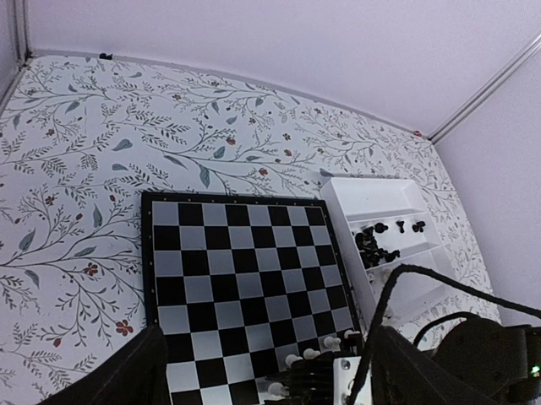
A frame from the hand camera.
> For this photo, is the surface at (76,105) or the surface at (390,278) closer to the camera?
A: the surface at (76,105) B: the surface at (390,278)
B
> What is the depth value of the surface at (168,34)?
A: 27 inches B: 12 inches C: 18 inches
C
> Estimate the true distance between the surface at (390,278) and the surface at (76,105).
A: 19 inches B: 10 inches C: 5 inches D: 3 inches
A
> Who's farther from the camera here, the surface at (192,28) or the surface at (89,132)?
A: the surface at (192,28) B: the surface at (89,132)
A
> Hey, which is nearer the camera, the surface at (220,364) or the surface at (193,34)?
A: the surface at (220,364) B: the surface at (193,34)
A
